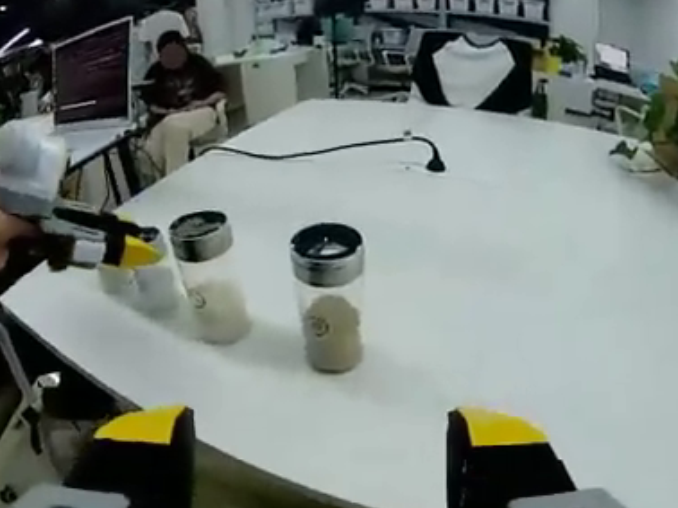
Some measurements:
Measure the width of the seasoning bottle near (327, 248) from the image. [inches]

1.8in

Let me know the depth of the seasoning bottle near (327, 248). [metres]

0.266m

